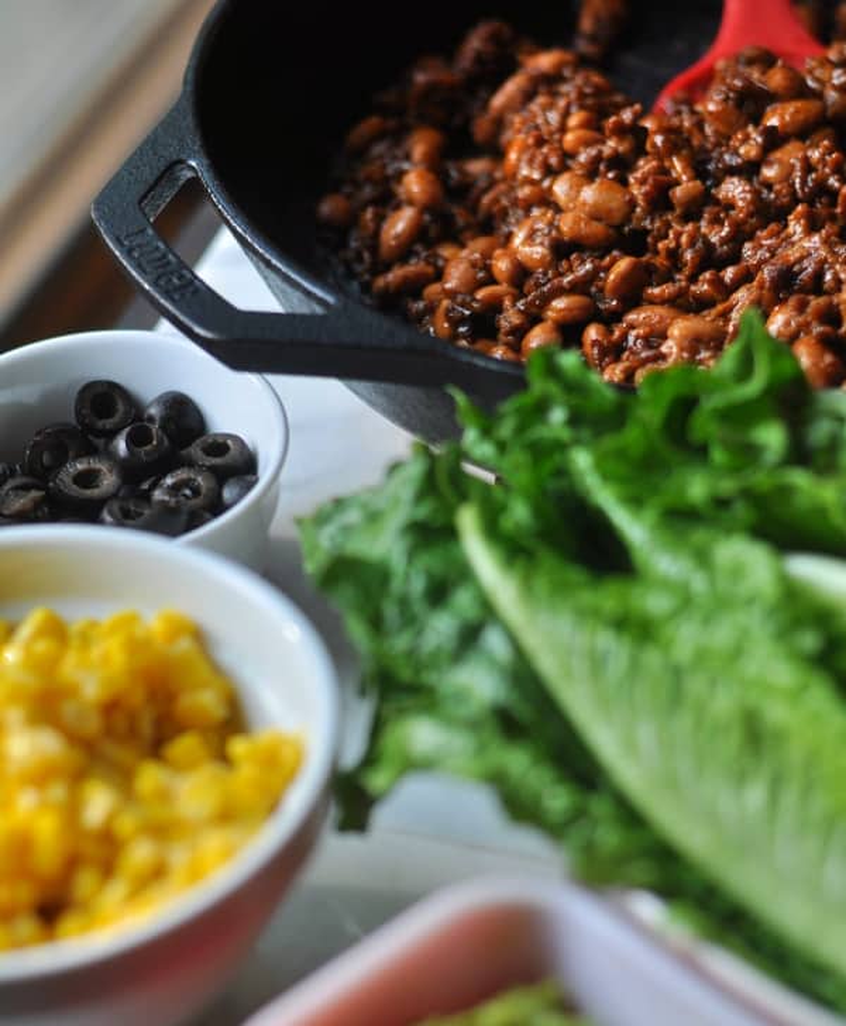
What's the z-distance of the skillet handle at (253, 329) from the camera?
(a) 9.7 in (b) 16.3 in
b
The pinto bean at (794, 116) vs the sliced black olive at (144, 516), which is nearer the lens?
(a) the pinto bean (b) the sliced black olive
b
How do the spot at pixel (136, 244) and the spot at pixel (743, 746) compare, which is closer to the camera?
(a) the spot at pixel (136, 244) (b) the spot at pixel (743, 746)
b
Which one is more distant from the lens: the spot at pixel (793, 765) or the spot at pixel (206, 617)?
(a) the spot at pixel (206, 617) (b) the spot at pixel (793, 765)
a
What's the straight distance from the sliced black olive at (144, 516) over to the pinto bean at (794, 116)?
(a) 10.9 in (b) 7.0 in (c) 17.0 in
b
